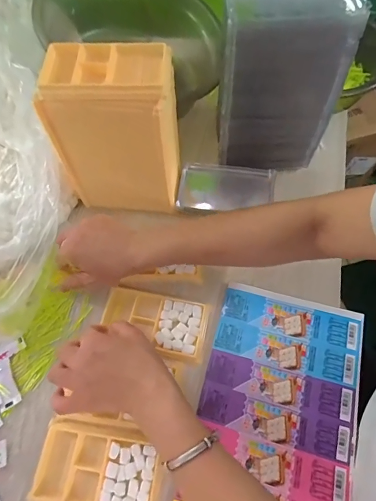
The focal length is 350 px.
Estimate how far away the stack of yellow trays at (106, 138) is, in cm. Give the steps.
Edges: (106, 43), (106, 207)
Physical size ≈ 20.8 cm
Size in the image = 207 − 43 = 164 px
Depth = focal length × physical size ÷ size in the image = 350 × 20.8 ÷ 164 = 44.4 cm
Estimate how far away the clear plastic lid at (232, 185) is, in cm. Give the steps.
Edges: (178, 186), (273, 193)
Physical size ≈ 15.2 cm
Size in the image = √((273 − 178)² + (193 − 186)²) = 95 px
Depth = focal length × physical size ÷ size in the image = 350 × 15.2 ÷ 95 = 56.0 cm
